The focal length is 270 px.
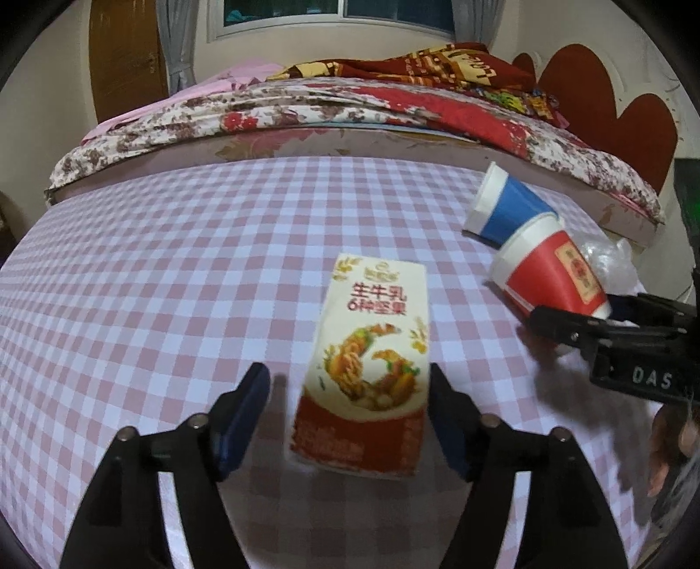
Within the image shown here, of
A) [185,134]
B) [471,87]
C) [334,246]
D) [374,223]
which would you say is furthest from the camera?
[471,87]

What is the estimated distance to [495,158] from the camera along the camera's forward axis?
1.279ft

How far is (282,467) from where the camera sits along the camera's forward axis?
0.100 meters

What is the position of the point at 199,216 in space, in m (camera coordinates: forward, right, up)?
(0.235, -0.151, 0.070)

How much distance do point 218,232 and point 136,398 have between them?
6.13 inches

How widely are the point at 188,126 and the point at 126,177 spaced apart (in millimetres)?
173

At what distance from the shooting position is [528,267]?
0.144 m

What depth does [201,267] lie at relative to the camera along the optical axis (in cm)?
18.5

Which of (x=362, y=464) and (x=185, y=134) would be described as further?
(x=185, y=134)

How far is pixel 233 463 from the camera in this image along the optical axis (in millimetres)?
63

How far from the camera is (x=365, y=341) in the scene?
12.7 centimetres

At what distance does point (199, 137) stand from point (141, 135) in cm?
14.2

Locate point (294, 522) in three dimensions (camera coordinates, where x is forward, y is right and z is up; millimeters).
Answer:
(81, -24, -104)

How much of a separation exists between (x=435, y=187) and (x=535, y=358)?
224 mm

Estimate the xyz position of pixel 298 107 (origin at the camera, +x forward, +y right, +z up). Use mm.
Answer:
(353, -78, 282)

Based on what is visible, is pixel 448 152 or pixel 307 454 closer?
pixel 307 454

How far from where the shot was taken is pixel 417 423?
0.316ft

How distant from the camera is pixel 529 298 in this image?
0.147 meters

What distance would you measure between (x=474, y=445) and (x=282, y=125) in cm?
44.1

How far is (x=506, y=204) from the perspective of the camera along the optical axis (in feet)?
0.604

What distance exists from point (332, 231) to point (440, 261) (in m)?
0.093

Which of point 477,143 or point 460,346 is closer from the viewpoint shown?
point 460,346

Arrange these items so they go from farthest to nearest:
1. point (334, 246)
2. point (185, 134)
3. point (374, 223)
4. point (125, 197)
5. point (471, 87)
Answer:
point (471, 87) → point (185, 134) → point (125, 197) → point (374, 223) → point (334, 246)
